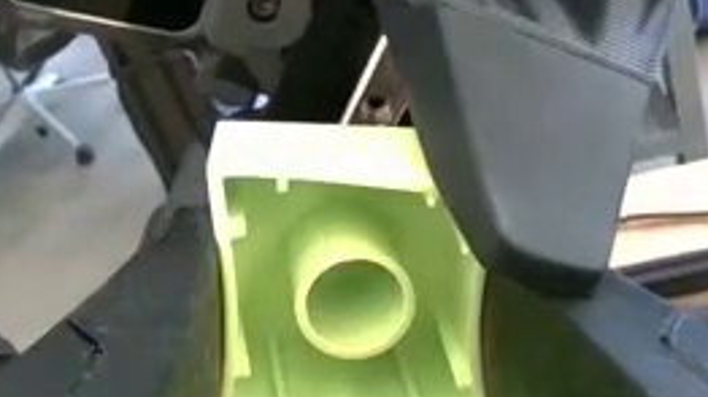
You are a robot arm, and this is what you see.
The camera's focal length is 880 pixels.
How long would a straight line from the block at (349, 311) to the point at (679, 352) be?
Roughly 3.6 centimeters.
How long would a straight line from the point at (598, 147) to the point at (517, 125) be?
Roughly 0.9 centimeters.
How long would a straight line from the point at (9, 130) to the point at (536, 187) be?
Roughly 309.1 centimeters.
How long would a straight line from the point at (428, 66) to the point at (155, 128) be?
Roughly 39.1 centimeters.
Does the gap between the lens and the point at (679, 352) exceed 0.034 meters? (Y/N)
Y.
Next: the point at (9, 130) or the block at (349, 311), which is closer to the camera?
The block at (349, 311).
